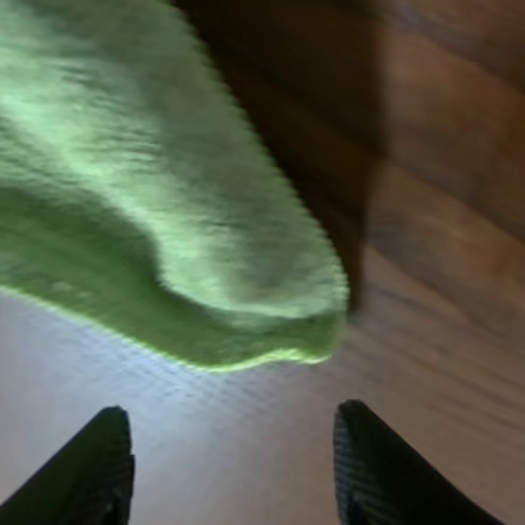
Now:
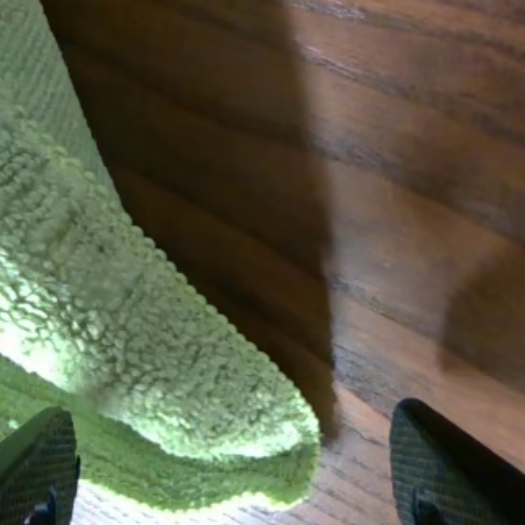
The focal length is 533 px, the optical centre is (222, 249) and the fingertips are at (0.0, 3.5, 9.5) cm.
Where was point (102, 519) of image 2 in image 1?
[124, 377]
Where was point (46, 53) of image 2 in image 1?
out of view
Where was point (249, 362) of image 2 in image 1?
[303, 224]
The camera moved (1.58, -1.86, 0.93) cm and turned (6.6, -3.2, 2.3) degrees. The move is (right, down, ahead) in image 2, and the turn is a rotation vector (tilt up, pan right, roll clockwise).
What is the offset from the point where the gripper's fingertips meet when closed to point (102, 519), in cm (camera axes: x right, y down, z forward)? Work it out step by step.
Same point in image 1: (124, 377)
Lens distortion: small
With the camera's turn undone = (124, 377) rotated by (-6.6, 3.2, -2.3) degrees = (158, 446)
Disparity in y = 446 - 519 = -73 px
Pixels from centre = 446 - 249 = 197 px
Depth = (focal length * move down - pixels from centre * move ahead) / disparity = (533 * (-1.86) - 197 * 0.93) / (-73) = (-991.38 - 183.21) / (-73) = -1174.59 / (-73) = 16.1 cm
Right of the camera = (x - centre x) * depth / focal length = (102 - 222) * 16.1 / 533 = -3.6 cm
Down from the camera = (y - centre y) * depth / focal length = (519 - 249) * 16.1 / 533 = 8.2 cm
From the fingertips = (right, down, depth) - fingertips = (-3.6, 8.2, 16.1) - (0.0, 3.5, 9.5) = (-3.6, 4.7, 6.6) cm
Between the fingers? no
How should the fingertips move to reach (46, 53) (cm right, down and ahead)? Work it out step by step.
Same point in image 1: out of view, so can't triangulate
Depth ~ 10.6 cm
Right of the camera = (x - centre x) * depth / focal length = (46 - 222) * 10.6 / 533 = -3.5 cm
Down from the camera = (y - centre y) * depth / focal length = (53 - 249) * 10.6 / 533 = -3.9 cm
From the fingertips = (right, down, depth) - fingertips = (-3.5, -3.9, 10.6) - (0.0, 3.5, 9.5) = (-3.5, -7.4, 1.1) cm
Between the fingers? no
